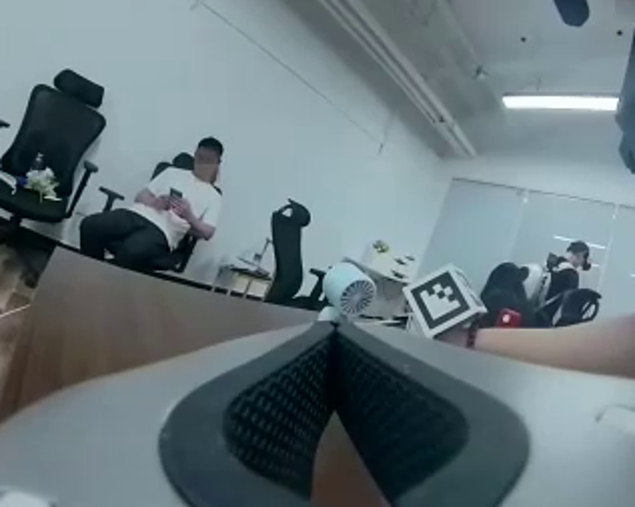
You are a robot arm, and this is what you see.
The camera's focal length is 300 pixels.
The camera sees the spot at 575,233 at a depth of 9 feet.
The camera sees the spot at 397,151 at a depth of 12 feet.
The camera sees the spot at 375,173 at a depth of 11 feet.
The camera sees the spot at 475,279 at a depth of 12 feet.
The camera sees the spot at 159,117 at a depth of 6 feet.
